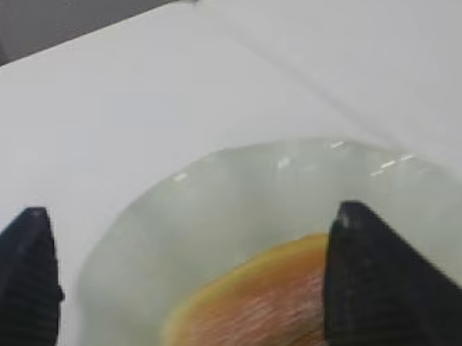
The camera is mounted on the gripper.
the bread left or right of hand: right
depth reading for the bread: 295 mm
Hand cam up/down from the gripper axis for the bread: down
